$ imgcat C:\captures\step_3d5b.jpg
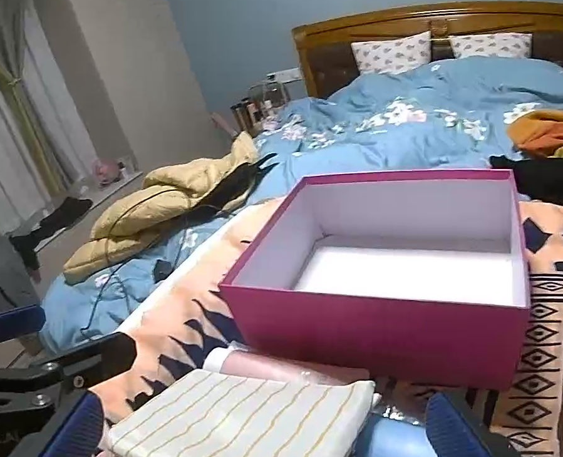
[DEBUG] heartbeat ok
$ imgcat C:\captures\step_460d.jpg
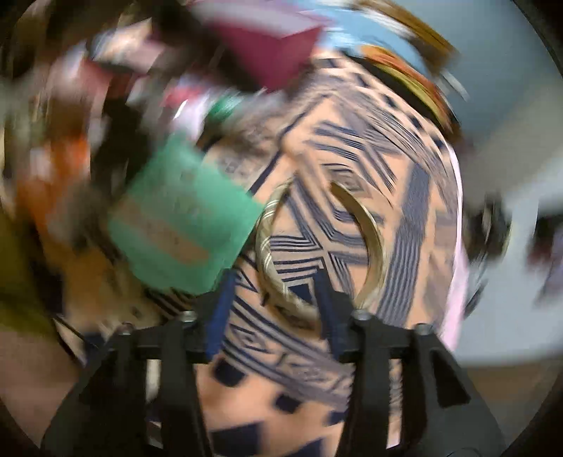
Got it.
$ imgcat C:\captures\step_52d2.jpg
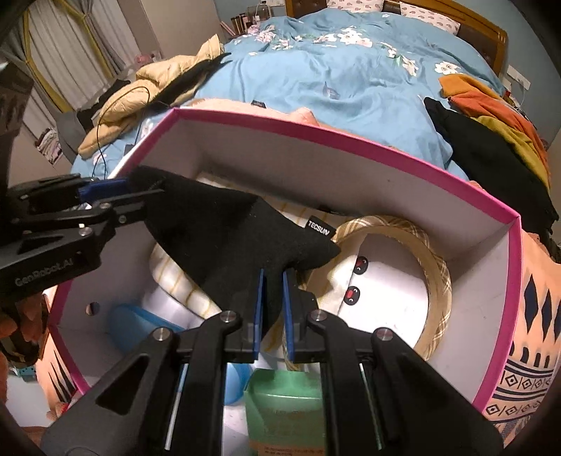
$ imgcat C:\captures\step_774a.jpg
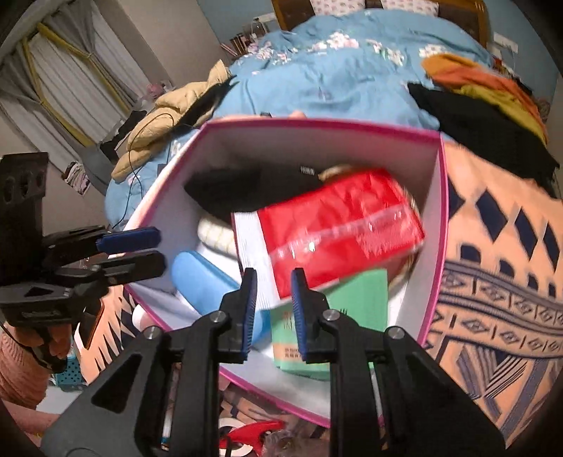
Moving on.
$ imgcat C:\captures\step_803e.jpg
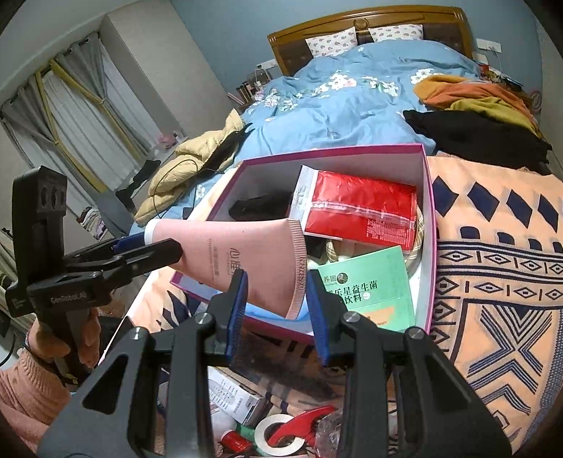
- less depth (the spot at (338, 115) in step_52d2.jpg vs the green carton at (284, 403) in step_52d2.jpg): the green carton at (284, 403) in step_52d2.jpg
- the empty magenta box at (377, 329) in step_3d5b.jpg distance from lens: 12.8 in
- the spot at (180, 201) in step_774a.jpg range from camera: 10.7 in
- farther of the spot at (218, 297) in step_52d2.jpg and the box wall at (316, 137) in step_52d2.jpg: the spot at (218, 297) in step_52d2.jpg
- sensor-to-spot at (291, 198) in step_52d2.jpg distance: 8.1 in
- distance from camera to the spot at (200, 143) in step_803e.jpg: 34.2 in
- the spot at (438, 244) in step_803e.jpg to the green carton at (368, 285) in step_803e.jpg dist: 5.1 in
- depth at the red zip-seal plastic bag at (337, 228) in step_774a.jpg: 7.2 in
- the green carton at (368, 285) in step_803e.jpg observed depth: 8.5 in
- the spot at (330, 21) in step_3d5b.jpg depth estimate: 82.2 in
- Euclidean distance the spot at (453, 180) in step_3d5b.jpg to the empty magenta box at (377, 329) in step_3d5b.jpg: 9.5 in
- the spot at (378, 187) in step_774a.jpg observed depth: 7.7 in
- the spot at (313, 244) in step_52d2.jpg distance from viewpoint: 5.0 in
